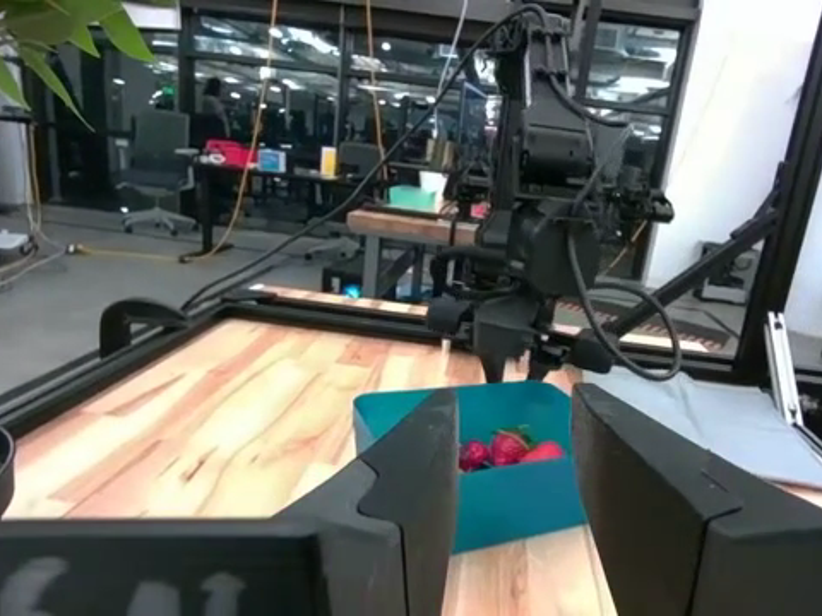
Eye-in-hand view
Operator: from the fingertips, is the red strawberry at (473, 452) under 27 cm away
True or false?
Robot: false
